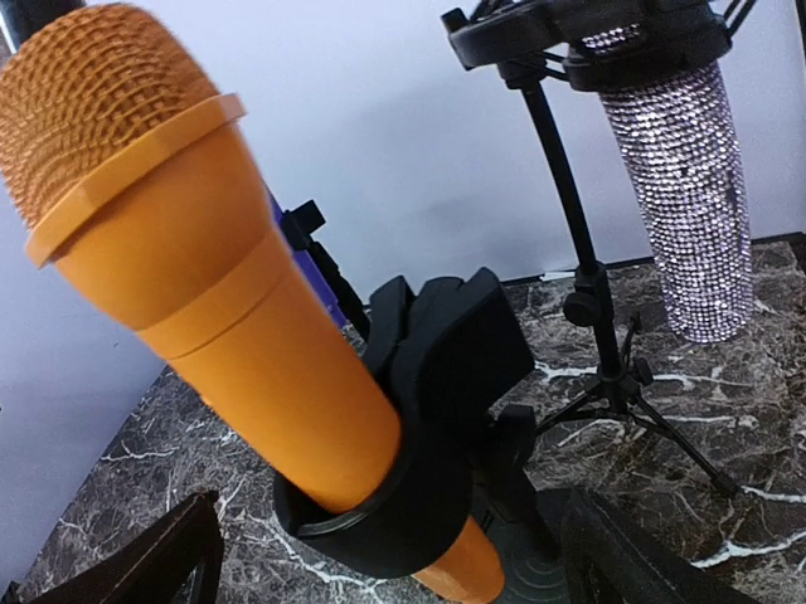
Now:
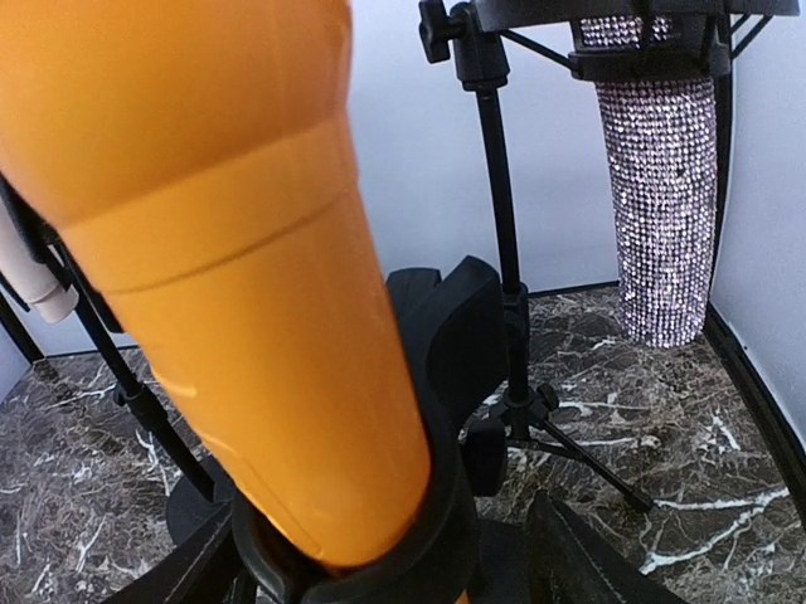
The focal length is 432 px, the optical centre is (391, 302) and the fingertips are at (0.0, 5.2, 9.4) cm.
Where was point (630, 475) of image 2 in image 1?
[722, 456]
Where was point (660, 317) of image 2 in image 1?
[693, 314]
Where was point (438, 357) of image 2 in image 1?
[435, 358]
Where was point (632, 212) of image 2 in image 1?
[648, 212]
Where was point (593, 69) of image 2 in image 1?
[575, 80]
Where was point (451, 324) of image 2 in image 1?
[446, 330]
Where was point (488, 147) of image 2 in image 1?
[541, 137]
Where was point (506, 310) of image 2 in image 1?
[579, 291]
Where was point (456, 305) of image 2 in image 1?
[456, 317]
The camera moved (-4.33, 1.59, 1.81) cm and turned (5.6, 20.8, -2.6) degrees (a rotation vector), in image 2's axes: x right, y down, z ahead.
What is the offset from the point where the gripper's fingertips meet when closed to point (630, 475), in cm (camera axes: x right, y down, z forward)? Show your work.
Same point in image 1: (722, 456)
Lens distortion: too large to triangulate
Estimated depth ≈ 27.6 cm
Right of the camera ≈ 18.2 cm
Down from the camera ≈ 13.1 cm
From the fingertips = (right, down, depth) − fingertips = (18.2, 13.1, 27.6) − (0.0, 5.2, 9.4) = (18.2, 7.9, 18.2) cm
Between the fingers? no
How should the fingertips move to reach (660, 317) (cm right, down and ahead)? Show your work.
Same point in image 1: (693, 314)
Lens distortion: significant, but it mostly cancels in the depth
Without the rotation = (693, 314) rotated by (-5.6, -20.8, 2.6) degrees = (500, 360)
Disparity in x = 500 − 660 = -160 px
Pixels from centre = 500 − 391 = 109 px
Depth = (focal length × move right − pixels from centre × move ahead) ÷ disparity = (432 × (-4.33) − 109 × 1.81) ÷ (-160) = (-1870.56 − 197.29) ÷ (-160) = -2067.85 ÷ (-160) = 12.9 cm
Right of the camera ≈ 9.3 cm
Down from the camera ≈ 0.5 cm
From the fingertips = (right, down, depth) − fingertips = (9.3, 0.5, 12.9) − (0.0, 5.2, 9.4) = (9.3, -4.7, 3.5) cm
Between the fingers? no
